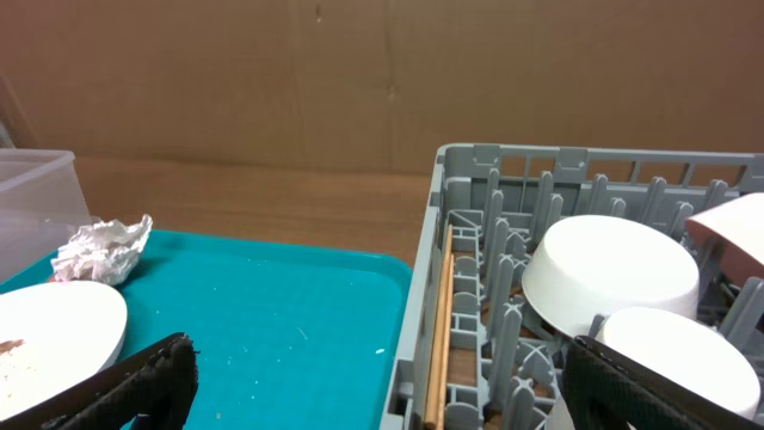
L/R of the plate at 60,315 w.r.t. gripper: left
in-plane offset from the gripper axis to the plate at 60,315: left 11 inches; down 6 inches
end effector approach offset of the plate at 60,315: 8 inches
